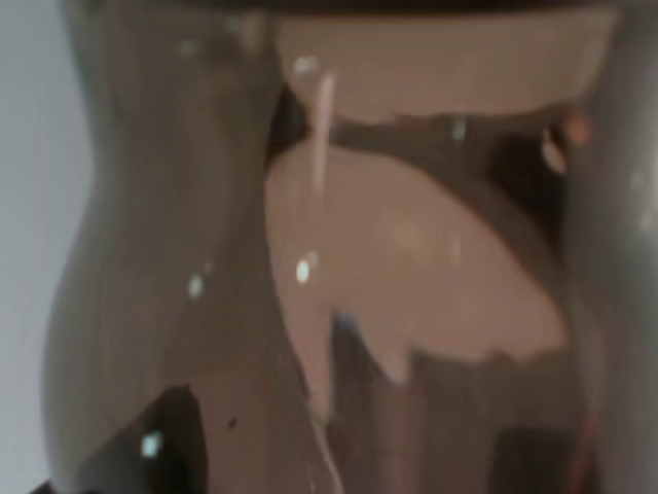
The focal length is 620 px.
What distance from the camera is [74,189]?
32.0 cm

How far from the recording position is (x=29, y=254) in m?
0.313

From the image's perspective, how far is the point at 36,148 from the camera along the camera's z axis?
0.309 metres

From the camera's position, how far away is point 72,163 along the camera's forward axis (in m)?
0.317

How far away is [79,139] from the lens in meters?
0.317

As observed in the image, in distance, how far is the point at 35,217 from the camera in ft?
1.027

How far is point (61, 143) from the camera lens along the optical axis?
0.314m
